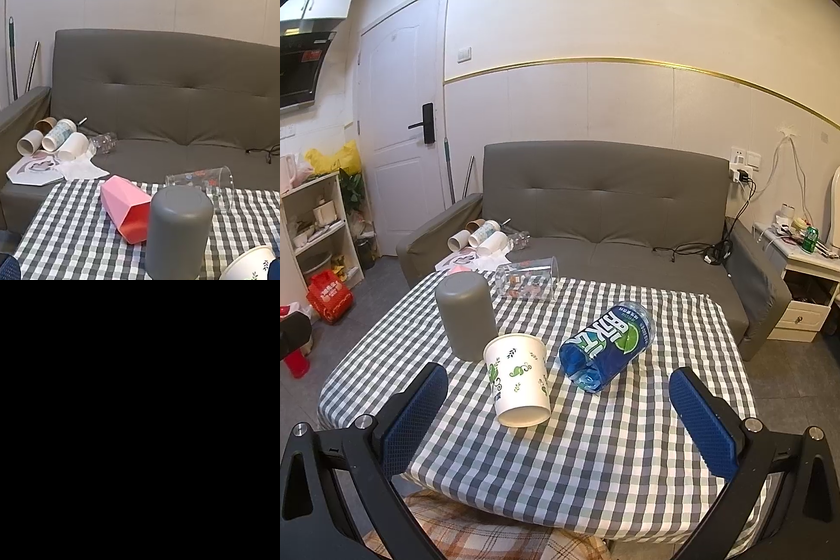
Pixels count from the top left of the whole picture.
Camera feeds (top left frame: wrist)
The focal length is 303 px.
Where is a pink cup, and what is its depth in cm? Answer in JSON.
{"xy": [128, 209], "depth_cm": 37.3}
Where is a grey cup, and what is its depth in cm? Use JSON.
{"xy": [179, 233], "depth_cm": 29.8}
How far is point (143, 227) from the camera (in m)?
0.388
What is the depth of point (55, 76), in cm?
120.7
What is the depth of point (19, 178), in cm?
91.8
